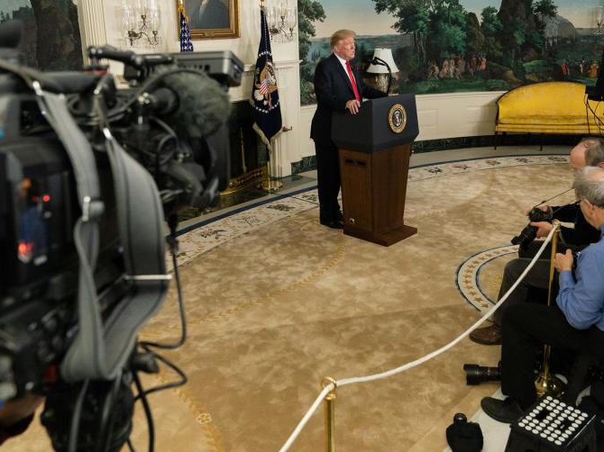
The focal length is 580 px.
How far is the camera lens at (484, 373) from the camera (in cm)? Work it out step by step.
Edge pixels: (464, 374), (500, 374)
Real size ≈ 20.9 cm
Apparent size = 500 - 464 = 36 px
Depth = focal length * real size / apparent size = 580 * 20.9 / 36 = 336.7 cm
